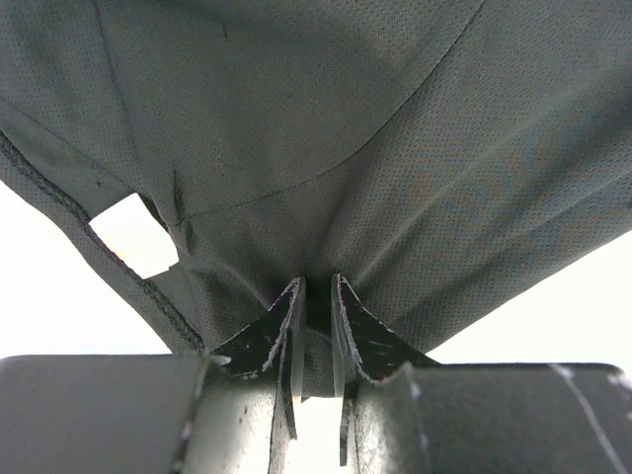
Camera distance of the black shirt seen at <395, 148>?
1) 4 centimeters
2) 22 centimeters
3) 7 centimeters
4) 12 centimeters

4) 12 centimeters

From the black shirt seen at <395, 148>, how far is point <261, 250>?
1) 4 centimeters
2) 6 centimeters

2) 6 centimeters

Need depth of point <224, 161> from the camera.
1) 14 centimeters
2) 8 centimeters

1) 14 centimeters

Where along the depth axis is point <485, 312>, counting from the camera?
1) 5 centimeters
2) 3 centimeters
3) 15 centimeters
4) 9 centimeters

3) 15 centimeters

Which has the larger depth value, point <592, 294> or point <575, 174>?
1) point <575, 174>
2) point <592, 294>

2) point <592, 294>

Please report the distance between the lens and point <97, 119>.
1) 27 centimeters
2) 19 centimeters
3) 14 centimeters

3) 14 centimeters

